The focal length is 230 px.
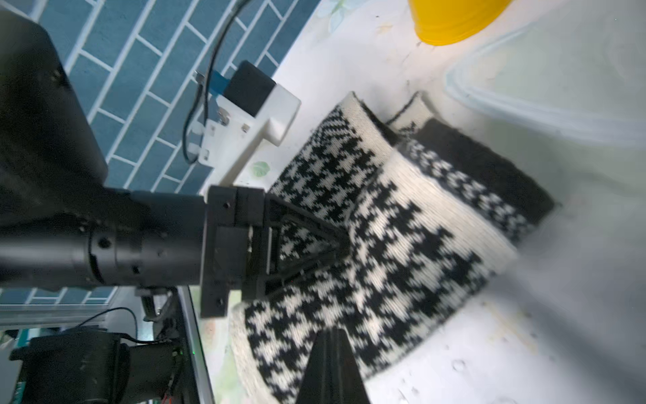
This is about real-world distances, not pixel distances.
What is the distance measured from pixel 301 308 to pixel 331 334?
0.080 metres

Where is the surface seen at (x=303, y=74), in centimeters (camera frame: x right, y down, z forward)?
(-3.4, -20.2, 37.0)

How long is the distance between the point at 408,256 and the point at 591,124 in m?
0.152

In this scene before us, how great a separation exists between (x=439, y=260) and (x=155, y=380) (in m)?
0.364

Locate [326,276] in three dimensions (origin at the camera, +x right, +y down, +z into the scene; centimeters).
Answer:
(0.2, 4.7, 16.4)

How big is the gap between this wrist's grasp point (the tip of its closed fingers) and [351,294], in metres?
0.061

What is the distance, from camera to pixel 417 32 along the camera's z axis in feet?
0.819

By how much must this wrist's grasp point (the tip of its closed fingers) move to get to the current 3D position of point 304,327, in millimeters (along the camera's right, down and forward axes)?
(-15, 28, 65)

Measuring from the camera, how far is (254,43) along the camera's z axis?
0.425 m

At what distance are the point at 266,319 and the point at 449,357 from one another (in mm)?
133

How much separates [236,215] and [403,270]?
0.098 metres

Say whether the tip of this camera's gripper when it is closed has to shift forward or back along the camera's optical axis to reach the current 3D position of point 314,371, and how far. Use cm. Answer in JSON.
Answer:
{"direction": "back", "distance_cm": 2.6}

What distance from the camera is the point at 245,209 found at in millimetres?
120

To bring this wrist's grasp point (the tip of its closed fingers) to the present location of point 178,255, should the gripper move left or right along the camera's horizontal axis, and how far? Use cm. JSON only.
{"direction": "left", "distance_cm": 7.9}

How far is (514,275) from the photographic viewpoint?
151mm

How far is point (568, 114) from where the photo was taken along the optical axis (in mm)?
159

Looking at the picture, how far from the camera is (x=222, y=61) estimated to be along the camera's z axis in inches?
16.42

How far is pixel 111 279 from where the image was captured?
4.89 inches

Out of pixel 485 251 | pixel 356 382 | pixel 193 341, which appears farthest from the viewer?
pixel 193 341

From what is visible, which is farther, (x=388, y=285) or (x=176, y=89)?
(x=176, y=89)

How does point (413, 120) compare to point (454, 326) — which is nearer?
point (454, 326)

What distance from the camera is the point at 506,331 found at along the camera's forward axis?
14.6 centimetres

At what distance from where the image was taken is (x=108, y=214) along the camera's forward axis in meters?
0.106

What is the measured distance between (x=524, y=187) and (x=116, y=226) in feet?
0.651

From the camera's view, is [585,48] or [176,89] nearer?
[585,48]

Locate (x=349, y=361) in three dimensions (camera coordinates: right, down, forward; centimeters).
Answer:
(0.8, 4.6, 7.3)

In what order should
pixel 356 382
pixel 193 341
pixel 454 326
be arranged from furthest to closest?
pixel 193 341 > pixel 454 326 > pixel 356 382
